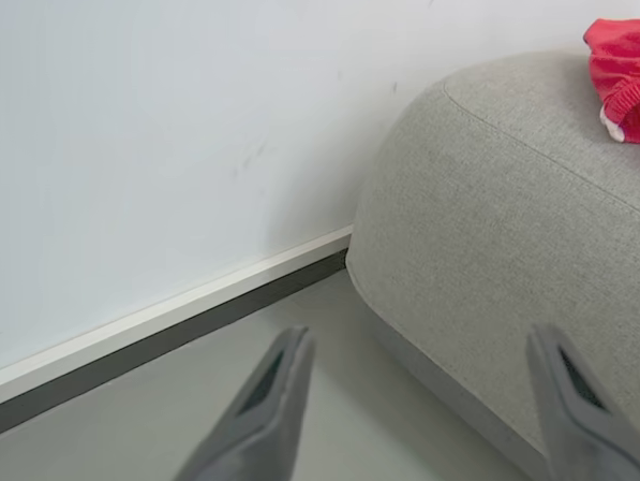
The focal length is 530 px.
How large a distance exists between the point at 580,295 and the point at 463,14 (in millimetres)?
392

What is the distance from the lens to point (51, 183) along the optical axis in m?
0.39

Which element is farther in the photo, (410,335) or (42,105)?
(410,335)

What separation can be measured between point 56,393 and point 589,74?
0.55 meters

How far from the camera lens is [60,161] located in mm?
386

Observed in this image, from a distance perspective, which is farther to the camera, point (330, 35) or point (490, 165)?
point (330, 35)

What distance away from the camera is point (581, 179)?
354 millimetres

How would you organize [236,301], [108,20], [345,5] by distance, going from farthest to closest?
1. [236,301]
2. [345,5]
3. [108,20]

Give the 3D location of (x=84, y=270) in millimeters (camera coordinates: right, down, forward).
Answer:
(-188, 24, 453)

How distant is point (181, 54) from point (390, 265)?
0.810 ft

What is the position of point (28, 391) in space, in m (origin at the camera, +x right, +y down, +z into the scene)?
(-0.248, 0.129, 0.480)

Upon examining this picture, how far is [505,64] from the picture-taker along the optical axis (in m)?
0.46

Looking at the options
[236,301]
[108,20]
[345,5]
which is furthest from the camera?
[236,301]

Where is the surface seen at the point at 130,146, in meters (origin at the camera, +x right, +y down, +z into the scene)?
(-0.139, -0.069, 0.416)

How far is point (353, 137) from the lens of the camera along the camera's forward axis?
595 millimetres

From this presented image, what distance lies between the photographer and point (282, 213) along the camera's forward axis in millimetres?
586

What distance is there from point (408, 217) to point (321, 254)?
230 mm

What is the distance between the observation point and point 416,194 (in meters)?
0.45

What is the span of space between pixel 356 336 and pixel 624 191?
36.1 centimetres

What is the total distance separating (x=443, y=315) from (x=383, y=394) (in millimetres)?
150

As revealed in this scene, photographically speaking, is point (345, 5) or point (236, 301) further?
point (236, 301)

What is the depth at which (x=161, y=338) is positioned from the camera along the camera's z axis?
560mm

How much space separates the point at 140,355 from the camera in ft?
1.82
